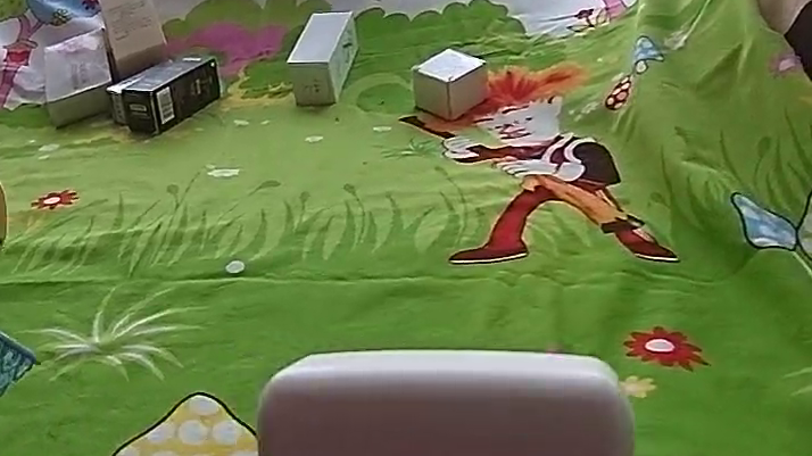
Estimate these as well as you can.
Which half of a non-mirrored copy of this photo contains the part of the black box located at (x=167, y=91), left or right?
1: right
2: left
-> 2: left
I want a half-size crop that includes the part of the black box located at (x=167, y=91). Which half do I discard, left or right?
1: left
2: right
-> 2: right
